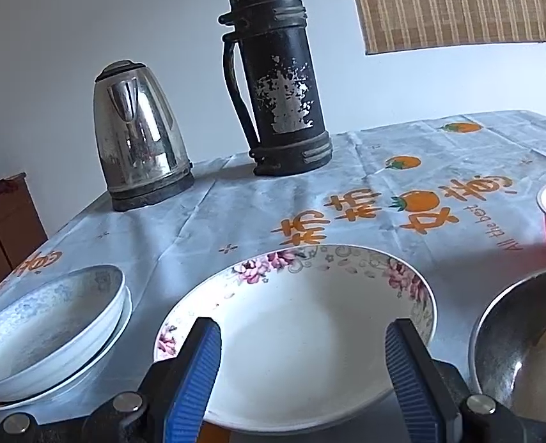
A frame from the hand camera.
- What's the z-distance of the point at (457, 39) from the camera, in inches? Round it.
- 64 inches from the camera.
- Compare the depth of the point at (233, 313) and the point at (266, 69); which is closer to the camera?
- the point at (233, 313)
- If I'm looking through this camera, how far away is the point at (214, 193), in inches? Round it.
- The camera is 24 inches from the point at (214, 193).
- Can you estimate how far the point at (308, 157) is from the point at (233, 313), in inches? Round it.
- My estimate is 14 inches.
